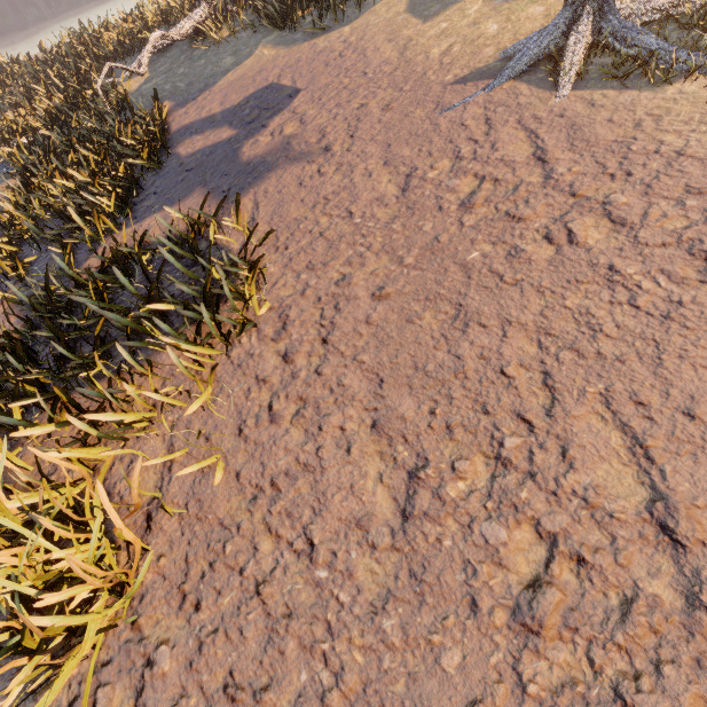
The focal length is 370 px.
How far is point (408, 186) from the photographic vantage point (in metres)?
6.15

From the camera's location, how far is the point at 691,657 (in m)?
2.46

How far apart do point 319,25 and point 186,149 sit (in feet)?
19.6

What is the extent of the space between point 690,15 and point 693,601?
8385 mm

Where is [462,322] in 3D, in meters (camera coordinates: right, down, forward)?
(1.32, -0.37, 4.42)

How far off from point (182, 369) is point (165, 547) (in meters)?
2.04

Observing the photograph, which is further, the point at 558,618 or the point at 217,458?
the point at 217,458

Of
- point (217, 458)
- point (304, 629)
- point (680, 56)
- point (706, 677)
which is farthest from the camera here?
point (680, 56)

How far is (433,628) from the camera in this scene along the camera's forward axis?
9.67ft

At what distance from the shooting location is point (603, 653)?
8.50ft

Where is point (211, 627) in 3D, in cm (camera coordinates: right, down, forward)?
(-132, 255, 342)

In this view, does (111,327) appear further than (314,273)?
Yes

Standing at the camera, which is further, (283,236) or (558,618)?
(283,236)

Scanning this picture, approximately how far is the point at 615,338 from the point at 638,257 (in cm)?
116

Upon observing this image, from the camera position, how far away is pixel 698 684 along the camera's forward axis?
239 centimetres

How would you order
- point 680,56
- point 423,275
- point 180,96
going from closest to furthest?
point 423,275 → point 680,56 → point 180,96

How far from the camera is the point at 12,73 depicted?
62.2ft

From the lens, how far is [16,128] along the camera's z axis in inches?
556

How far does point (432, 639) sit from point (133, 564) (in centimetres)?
305

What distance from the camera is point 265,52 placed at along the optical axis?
1174 centimetres

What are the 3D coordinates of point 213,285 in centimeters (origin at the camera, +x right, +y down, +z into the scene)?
(-238, -115, 629)

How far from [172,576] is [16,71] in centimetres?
2618

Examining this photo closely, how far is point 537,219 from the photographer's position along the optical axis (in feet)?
16.1
